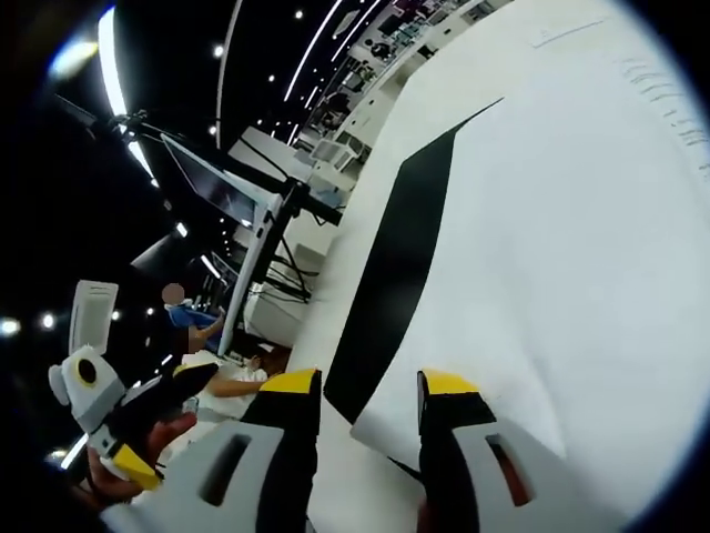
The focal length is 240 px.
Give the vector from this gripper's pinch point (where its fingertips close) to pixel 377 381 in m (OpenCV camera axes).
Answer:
(0.007, 0.019, 0.035)

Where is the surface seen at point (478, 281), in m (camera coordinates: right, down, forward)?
(0.065, 0.006, 0.122)

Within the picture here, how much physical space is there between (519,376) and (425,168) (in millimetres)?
234

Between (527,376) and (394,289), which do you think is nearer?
(527,376)

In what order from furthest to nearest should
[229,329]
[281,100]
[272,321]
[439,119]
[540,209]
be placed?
[281,100]
[272,321]
[229,329]
[439,119]
[540,209]

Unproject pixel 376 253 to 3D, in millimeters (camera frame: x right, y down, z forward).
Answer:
(14, -20, 257)

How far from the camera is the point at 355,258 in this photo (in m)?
0.306

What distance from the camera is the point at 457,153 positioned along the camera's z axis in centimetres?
19.6

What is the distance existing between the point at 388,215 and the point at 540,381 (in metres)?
0.240

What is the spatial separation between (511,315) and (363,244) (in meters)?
0.229

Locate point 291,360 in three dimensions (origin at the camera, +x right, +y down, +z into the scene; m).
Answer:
(-0.124, 0.152, 0.369)

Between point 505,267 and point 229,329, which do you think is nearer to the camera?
point 505,267

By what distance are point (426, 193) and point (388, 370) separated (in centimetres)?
16.6

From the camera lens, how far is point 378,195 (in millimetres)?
337

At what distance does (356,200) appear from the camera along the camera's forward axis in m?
0.434

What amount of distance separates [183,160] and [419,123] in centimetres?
41.6

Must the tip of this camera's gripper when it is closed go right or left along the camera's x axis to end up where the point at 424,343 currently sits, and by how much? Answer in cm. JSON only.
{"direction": "right", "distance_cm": 3.4}

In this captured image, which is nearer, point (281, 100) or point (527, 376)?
point (527, 376)

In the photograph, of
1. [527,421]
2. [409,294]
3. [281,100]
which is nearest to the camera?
[527,421]

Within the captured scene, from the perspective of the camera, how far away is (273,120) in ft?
14.213

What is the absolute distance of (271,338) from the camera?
1532 mm

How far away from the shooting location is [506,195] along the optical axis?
0.124 m

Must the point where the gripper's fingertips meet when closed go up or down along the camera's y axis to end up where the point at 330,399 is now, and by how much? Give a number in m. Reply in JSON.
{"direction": "down", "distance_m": 0.064}

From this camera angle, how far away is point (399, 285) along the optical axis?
193mm

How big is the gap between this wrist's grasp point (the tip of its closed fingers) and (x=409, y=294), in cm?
7.4

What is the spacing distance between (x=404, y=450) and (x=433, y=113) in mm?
412

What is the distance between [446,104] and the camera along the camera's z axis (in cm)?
27.3
